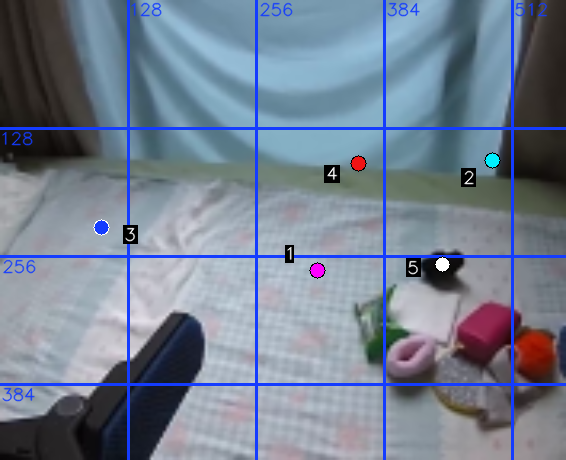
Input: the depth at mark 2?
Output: approximately 41.6 inches
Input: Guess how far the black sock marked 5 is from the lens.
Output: approximately 26.2 inches
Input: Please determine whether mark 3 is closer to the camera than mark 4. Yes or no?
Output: yes
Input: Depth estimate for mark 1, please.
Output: approximately 29.5 inches
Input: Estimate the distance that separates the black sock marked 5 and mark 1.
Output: approximately 8.6 inches
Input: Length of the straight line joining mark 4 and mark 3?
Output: approximately 28.5 inches
